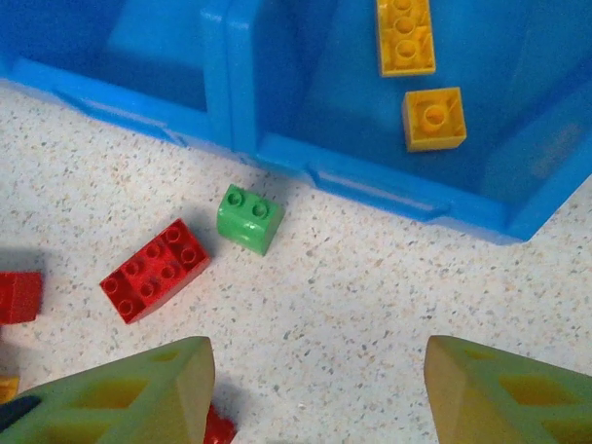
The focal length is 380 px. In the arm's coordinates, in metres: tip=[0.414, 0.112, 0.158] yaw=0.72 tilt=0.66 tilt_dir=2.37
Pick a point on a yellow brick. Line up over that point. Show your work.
Yellow brick: at (433, 120)
Where the gripper would land: (332, 316)
Offset right in the image ≈ 0.064 m
Offset up in the image ≈ 0.117 m
Image right, in the arm's axes = (cos(yaw), sin(yaw)) = (cos(0.72), sin(0.72)) = (0.752, 0.659)
Image up, in the arm's axes = (-sin(yaw), cos(yaw)) = (-0.659, 0.752)
Move = offset right × image right + offset up × image up = 0.064 × (0.752, 0.659) + 0.117 × (-0.659, 0.752) = (-0.029, 0.130) m
Goal = tip + move = (0.414, 0.112) + (-0.029, 0.130) = (0.385, 0.242) m
Length of the move = √((-0.029)² + 0.130²) = 0.133 m
Lined up to begin with (within 0.02 m)? 0.133 ≥ 0.02, so no
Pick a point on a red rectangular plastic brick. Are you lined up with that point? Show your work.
Red rectangular plastic brick: at (173, 258)
Where the gripper would land: (332, 316)
Offset right in the image ≈ -0.094 m
Offset up in the image ≈ 0.035 m
Image right, in the arm's axes = (cos(yaw), sin(yaw)) = (cos(0.72), sin(0.72)) = (0.752, 0.659)
Image up, in the arm's axes = (-sin(yaw), cos(yaw)) = (-0.659, 0.752)
Move = offset right × image right + offset up × image up = -0.094 × (0.752, 0.659) + 0.035 × (-0.659, 0.752) = (-0.094, -0.036) m
Goal = tip + move = (0.414, 0.112) + (-0.094, -0.036) = (0.320, 0.076) m
Length of the move = √((-0.094)² + (-0.036)²) = 0.101 m
Lined up (within 0.02 m)? 0.101 ≥ 0.02, so no
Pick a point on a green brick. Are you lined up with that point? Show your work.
Green brick: at (249, 219)
Where the gripper would land: (332, 316)
Offset right in the image ≈ -0.045 m
Offset up in the image ≈ 0.056 m
Image right, in the arm's axes = (cos(yaw), sin(yaw)) = (cos(0.72), sin(0.72)) = (0.752, 0.659)
Image up, in the arm's axes = (-sin(yaw), cos(yaw)) = (-0.659, 0.752)
Move = offset right × image right + offset up × image up = -0.045 × (0.752, 0.659) + 0.056 × (-0.659, 0.752) = (-0.071, 0.012) m
Goal = tip + move = (0.414, 0.112) + (-0.071, 0.012) = (0.343, 0.124) m
Length of the move = √((-0.071)² + 0.012²) = 0.072 m
Lined up (within 0.02 m)? 0.072 ≥ 0.02, so no
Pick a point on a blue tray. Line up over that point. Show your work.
Blue tray: at (254, 69)
Where the gripper would land: (332, 316)
Offset right in the image ≈ -0.029 m
Offset up in the image ≈ 0.108 m
Image right, in the arm's axes = (cos(yaw), sin(yaw)) = (cos(0.72), sin(0.72)) = (0.752, 0.659)
Image up, in the arm's axes = (-sin(yaw), cos(yaw)) = (-0.659, 0.752)
Move = offset right × image right + offset up × image up = -0.029 × (0.752, 0.659) + 0.108 × (-0.659, 0.752) = (-0.093, 0.062) m
Goal = tip + move = (0.414, 0.112) + (-0.093, 0.062) = (0.321, 0.174) m
Length of the move = √((-0.093)² + 0.062²) = 0.112 m
Lined up to begin with (within 0.02 m)? 0.112 ≥ 0.02, so no
